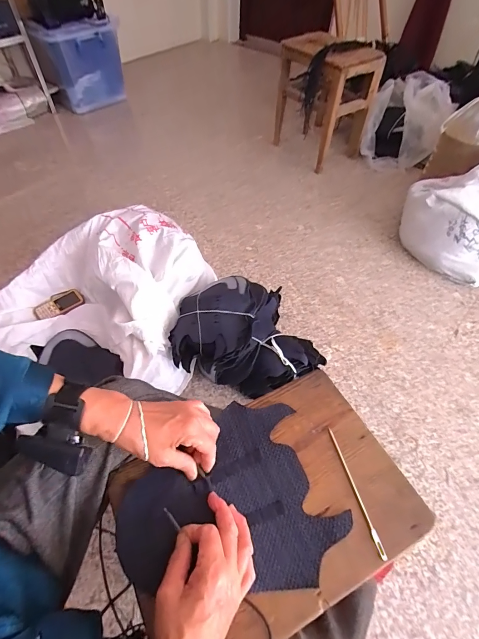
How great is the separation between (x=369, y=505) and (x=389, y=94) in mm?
1700

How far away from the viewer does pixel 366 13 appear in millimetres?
1559

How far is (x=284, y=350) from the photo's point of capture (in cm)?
90.6

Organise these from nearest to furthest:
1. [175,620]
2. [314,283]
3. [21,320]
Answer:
1. [175,620]
2. [21,320]
3. [314,283]

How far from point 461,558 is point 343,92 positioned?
1556 mm

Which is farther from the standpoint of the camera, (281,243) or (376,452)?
(281,243)

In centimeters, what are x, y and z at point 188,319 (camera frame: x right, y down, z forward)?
(-13.3, 0.3, 83.6)

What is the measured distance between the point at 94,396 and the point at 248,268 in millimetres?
915

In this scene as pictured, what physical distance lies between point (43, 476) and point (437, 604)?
30.95 inches

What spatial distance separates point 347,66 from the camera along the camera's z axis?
1236mm

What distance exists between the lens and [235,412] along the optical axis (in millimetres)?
443

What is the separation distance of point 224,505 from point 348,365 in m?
0.70

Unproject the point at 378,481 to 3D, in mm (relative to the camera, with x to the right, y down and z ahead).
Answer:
(170, 201, 403)

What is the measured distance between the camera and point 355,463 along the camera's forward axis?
41.8 cm

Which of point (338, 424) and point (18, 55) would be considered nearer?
point (338, 424)

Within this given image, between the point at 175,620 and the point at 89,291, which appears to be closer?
the point at 175,620

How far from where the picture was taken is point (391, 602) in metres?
0.65

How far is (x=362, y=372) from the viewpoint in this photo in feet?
3.17

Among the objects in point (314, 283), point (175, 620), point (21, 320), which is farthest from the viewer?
point (314, 283)

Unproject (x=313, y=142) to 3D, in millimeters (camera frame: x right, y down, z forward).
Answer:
(333, -797, 1532)

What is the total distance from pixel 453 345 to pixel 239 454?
90.4 cm

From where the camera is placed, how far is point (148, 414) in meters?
0.36

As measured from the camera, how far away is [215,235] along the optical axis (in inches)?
51.03
